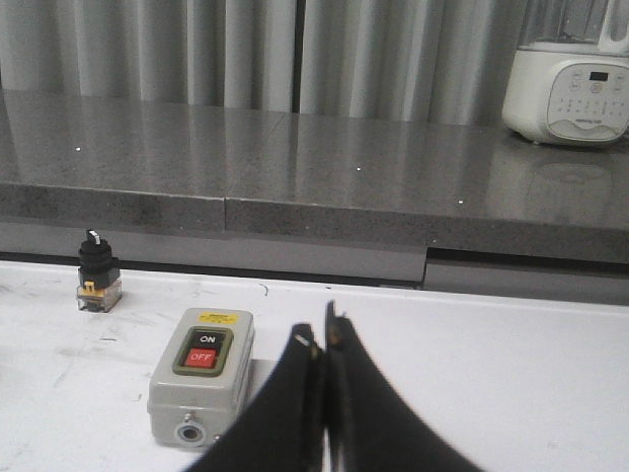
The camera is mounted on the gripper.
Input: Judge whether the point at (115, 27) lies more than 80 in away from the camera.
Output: no
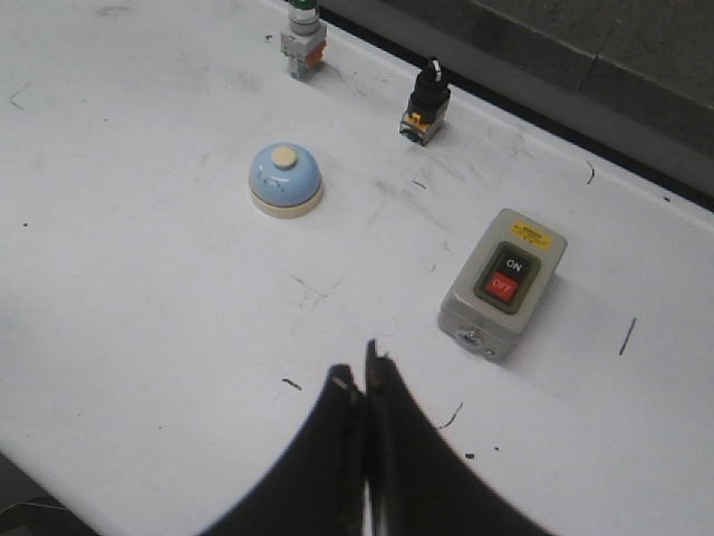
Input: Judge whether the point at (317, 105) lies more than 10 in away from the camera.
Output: yes
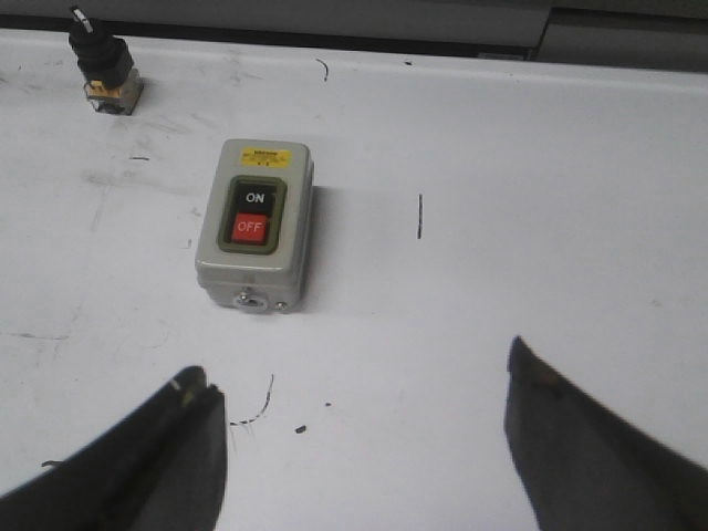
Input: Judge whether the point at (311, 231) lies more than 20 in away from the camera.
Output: no
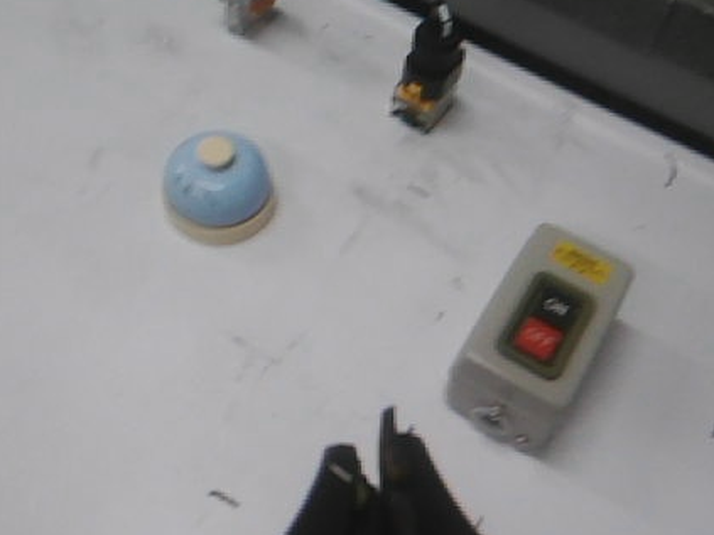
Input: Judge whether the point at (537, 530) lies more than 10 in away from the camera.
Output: yes
